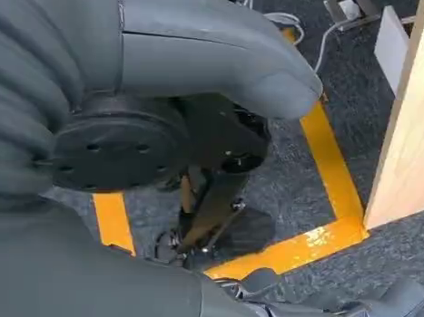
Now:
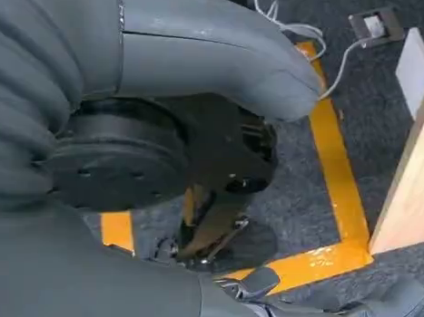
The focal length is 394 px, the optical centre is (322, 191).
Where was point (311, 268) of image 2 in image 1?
[310, 248]
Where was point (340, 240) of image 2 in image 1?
[335, 219]
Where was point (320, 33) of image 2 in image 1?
[297, 19]
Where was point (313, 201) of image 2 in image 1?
[306, 184]
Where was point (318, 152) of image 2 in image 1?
[305, 136]
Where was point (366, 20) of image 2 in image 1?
[341, 3]
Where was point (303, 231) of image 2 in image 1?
[299, 213]
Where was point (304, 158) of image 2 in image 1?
[292, 144]
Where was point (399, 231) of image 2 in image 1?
[392, 204]
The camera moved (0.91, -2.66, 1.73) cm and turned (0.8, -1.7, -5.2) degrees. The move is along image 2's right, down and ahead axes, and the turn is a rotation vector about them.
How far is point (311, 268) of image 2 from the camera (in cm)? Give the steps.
Same point in image 1: (310, 248)
Lens distortion: small
Without the rotation = (310, 248) rotated by (-0.8, 1.7, 5.2) degrees = (316, 253)
Shift in y = 253 - 268 = -15 px
Pixels from centre = 253 - 191 = 62 px
Depth = (focal length × move down - pixels from centre × move ahead) / shift = (394 × (-2.66) - 62 × 1.73) / (-15) = (-1048.04 - 107.26) / (-15) = -1155.3 / (-15) = 77.0 cm
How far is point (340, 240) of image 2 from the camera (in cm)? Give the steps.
Same point in image 1: (335, 219)
Lens distortion: small
Without the rotation = (335, 219) rotated by (-0.8, 1.7, 5.2) degrees = (344, 226)
Shift in y = 226 - 240 = -14 px
Pixels from centre = 226 - 191 = 35 px
Depth = (focal length × move down - pixels from centre × move ahead) / shift = (394 × (-2.66) - 35 × 1.73) / (-14) = (-1048.04 - 60.55) / (-14) = -1108.59 / (-14) = 79.2 cm
